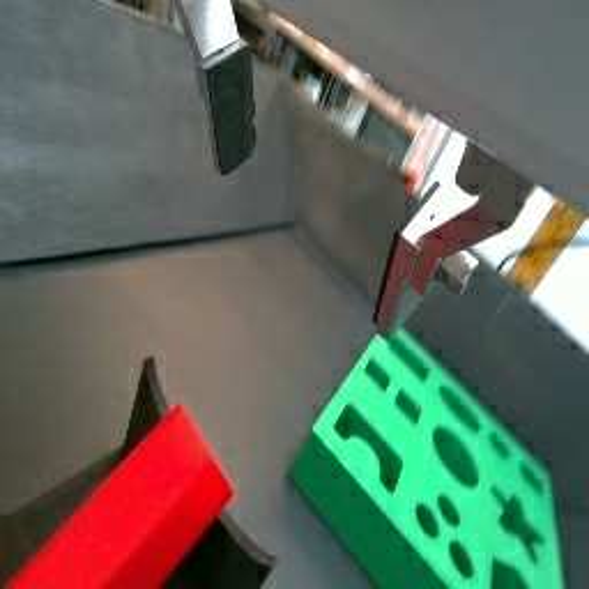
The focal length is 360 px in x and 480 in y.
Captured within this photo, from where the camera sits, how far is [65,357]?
0.938 feet

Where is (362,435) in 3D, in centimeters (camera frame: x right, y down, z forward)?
(7.0, 9.9, 33.5)

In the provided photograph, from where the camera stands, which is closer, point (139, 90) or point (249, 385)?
point (249, 385)

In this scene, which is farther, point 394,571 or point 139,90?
point 139,90

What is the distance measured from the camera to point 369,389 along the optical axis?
1.183 ft

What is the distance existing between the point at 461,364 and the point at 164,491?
1.554 ft

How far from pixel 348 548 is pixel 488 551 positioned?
0.12 metres

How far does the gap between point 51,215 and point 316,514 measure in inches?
12.51

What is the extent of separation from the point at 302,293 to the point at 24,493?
1.189 feet

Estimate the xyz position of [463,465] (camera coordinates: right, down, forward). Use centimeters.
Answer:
(18.6, 13.6, 37.6)

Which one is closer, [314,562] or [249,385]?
[314,562]

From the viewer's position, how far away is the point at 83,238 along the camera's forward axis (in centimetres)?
35.7

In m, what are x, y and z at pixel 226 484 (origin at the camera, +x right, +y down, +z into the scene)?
(-0.032, 0.073, 0.184)

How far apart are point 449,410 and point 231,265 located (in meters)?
0.30

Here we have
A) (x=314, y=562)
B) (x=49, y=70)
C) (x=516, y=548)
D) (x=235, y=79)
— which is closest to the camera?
(x=235, y=79)

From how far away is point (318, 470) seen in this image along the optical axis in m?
0.30

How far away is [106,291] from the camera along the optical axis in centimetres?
34.9

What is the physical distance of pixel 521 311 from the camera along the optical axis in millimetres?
488

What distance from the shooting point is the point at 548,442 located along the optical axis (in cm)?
46.8

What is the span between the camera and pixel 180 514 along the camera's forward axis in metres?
0.17

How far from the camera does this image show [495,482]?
364 mm

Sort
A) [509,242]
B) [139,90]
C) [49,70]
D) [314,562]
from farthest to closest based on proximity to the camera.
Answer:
1. [509,242]
2. [139,90]
3. [49,70]
4. [314,562]

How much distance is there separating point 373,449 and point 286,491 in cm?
8.7
